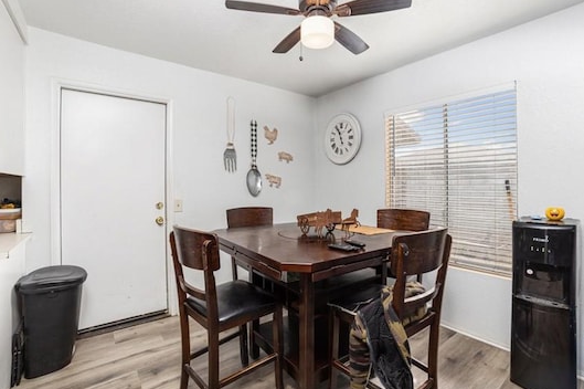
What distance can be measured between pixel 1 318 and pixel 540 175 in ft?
10.9

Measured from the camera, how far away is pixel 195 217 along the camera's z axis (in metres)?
2.92

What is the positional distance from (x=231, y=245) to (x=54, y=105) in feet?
6.08

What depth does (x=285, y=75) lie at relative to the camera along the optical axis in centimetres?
305

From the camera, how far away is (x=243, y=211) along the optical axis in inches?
101

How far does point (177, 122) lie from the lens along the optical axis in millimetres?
2801

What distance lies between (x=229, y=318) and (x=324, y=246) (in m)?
0.59

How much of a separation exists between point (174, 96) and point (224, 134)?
1.87 feet

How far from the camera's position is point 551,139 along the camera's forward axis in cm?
182

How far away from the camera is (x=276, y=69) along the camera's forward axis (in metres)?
2.88

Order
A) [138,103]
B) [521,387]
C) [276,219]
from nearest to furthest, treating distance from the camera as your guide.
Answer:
[521,387] < [138,103] < [276,219]

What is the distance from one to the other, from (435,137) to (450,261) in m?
1.09

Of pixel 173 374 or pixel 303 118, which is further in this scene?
pixel 303 118

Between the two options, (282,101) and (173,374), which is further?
(282,101)

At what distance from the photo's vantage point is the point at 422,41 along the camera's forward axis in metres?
2.23

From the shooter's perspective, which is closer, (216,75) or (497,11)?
(497,11)

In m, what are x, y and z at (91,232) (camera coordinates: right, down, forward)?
(-1.65, 0.31, 2.50)

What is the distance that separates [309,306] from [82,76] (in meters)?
2.50

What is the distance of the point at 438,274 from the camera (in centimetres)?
143

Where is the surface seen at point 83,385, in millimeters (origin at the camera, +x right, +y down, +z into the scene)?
(-1247, 1143, 1844)

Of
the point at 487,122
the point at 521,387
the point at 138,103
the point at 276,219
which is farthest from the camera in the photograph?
the point at 276,219

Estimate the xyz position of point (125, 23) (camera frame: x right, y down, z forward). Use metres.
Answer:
(-1.19, -1.23, 2.13)

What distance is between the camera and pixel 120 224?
261 cm
